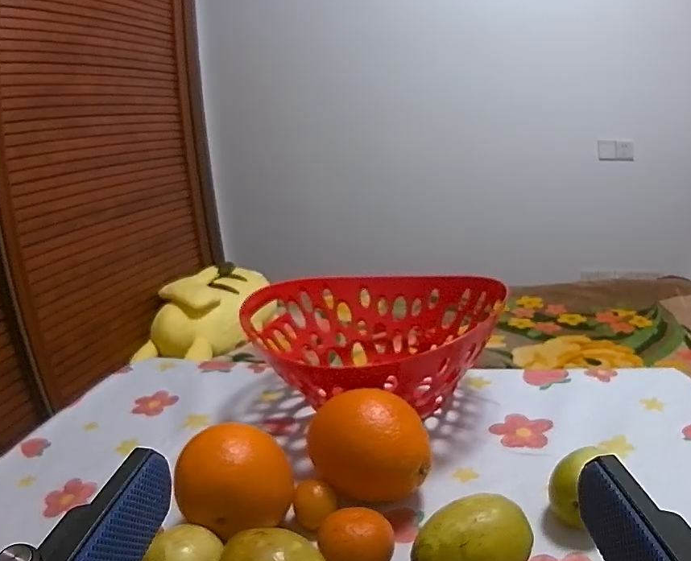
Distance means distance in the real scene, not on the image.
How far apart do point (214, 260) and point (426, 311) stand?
1.099 metres

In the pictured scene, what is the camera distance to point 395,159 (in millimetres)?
2217

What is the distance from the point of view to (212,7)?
2225 mm

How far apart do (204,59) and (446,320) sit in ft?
7.552

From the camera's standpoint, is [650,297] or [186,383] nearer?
[186,383]

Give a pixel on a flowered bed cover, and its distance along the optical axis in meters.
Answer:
[630,341], 1.087 meters

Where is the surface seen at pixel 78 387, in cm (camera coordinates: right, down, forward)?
(-57.9, 22.1, 94.2)

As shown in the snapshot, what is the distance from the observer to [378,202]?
229.8cm

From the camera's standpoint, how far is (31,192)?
2.740 feet

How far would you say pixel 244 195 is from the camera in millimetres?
2473

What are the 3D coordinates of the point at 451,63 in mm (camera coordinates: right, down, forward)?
(456, -967, 2019)

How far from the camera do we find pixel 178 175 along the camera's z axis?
4.409 ft

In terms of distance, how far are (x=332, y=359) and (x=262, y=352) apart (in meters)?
0.154

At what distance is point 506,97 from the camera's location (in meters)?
1.996

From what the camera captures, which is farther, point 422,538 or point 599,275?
point 599,275

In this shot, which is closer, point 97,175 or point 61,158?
point 61,158

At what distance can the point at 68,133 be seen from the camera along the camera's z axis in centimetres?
93.1

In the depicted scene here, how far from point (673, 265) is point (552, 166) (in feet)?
2.512
